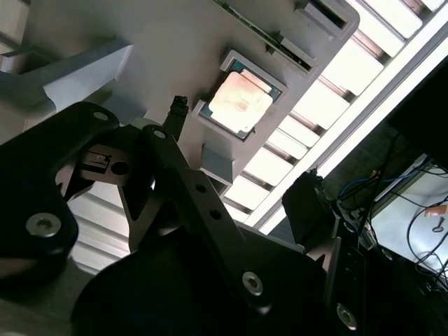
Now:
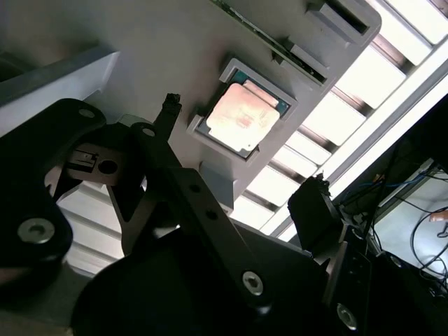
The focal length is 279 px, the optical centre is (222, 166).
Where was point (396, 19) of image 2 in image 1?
[373, 16]
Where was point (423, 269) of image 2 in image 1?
[419, 263]
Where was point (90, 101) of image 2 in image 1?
[106, 90]
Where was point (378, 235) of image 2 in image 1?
[374, 230]
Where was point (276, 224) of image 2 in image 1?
[271, 203]
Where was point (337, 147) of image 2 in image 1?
[325, 130]
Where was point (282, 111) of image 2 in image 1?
[274, 97]
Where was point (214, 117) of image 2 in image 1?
[215, 102]
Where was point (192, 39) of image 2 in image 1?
[196, 33]
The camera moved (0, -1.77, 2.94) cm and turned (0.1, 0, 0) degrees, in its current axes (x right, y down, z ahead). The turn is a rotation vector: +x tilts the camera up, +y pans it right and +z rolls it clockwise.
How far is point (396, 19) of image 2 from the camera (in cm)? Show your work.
In image 1: (373, 16)
Lens distortion: small
Without the rotation = (373, 16) rotated by (-0.1, 0, 0) degrees = (373, 17)
Shift in x = 373 - 396 = -23 px
Pixels from centre = 373 - 222 = 151 px
Depth = (focal length · move right - pixels from centre · move ahead) / shift = (279 · 0 - 151 · 2.94) / (-23) = (0 - 443.94) / (-23) = -443.94 / (-23) = 19.3 cm
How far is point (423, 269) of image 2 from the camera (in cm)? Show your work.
In image 1: (419, 263)
Lens distortion: small
Without the rotation = (419, 263) rotated by (-0.1, 0, 0) degrees = (419, 264)
Shift in y = 264 - 269 = -5 px, too small to triangulate
Depth by eye ≈ 141.1 cm
